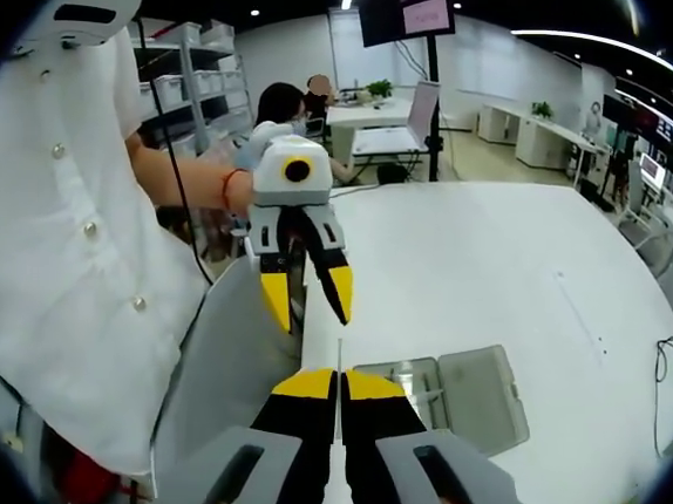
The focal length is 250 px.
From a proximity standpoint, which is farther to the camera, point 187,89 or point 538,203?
point 187,89

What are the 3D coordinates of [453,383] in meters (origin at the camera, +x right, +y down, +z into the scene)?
(0.158, 0.177, 0.274)

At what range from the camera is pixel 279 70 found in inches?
140.18

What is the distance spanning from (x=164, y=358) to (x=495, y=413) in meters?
0.40

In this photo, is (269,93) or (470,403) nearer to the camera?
(470,403)

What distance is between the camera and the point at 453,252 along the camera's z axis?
0.51 m

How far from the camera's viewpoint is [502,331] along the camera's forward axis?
346mm

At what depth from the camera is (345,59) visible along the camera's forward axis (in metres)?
3.61

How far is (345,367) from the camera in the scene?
34.8 cm

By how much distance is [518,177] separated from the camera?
2.45 metres

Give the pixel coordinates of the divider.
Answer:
(339, 358)

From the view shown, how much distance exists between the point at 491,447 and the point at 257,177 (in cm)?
41.5

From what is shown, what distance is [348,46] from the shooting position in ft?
11.31

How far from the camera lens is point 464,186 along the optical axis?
753 mm

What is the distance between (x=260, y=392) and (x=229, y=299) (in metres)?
0.14

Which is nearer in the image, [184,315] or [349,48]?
[184,315]

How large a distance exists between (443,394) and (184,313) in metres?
0.33

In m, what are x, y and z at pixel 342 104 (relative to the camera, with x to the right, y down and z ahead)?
(0.077, -1.849, 2.722)
